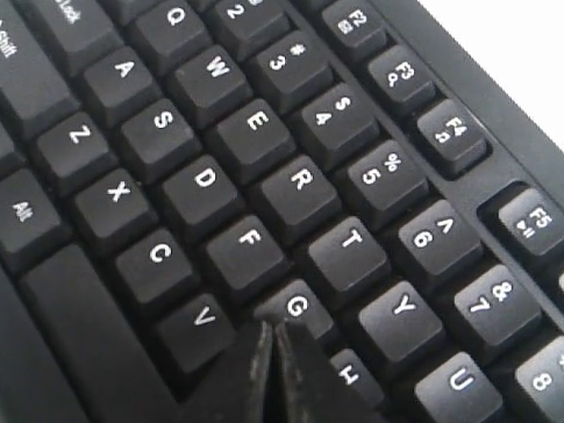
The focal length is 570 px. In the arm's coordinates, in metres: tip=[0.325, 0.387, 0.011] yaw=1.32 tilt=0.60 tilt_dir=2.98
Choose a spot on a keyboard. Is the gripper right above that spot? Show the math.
Keyboard: at (244, 140)
Spot straight below the gripper: (273, 393)
Error right in the picture ≈ -0.008 m
Error up in the picture ≈ 0.060 m
Picture right, in the arm's axes = (cos(yaw), sin(yaw)) = (cos(1.32), sin(1.32)) = (0.248, 0.969)
Picture up, in the arm's axes = (-sin(yaw), cos(yaw)) = (-0.969, 0.248)
Move = error right · picture right + error up · picture up = -0.008 · (0.248, 0.969) + 0.060 · (-0.969, 0.248) = (-0.060, 0.007) m
New position = tip + move = (0.325, 0.387) + (-0.060, 0.007) = (0.265, 0.394) m
Distance to move = √((-0.060)² + 0.007²) = 0.060 m
Lined up (within 0.02 m)? 0.060 ≥ 0.02, so no
